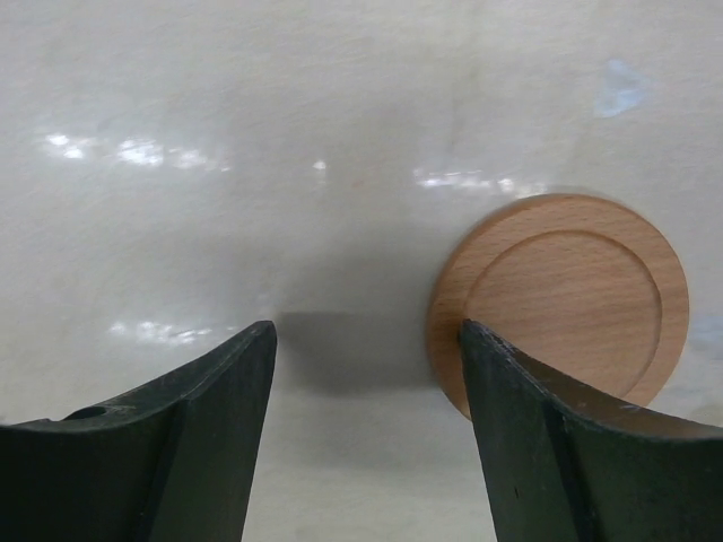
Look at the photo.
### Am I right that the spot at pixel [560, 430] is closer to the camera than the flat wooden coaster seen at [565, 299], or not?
yep

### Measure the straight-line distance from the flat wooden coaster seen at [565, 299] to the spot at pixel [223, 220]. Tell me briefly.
That's roughly 11.8cm.

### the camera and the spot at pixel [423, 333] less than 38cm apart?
yep

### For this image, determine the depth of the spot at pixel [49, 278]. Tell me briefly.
Maybe 15.3cm.

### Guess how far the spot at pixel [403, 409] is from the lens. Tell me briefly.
16.5cm or so.

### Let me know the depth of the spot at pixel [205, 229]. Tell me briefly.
I'd estimate 15.0cm.

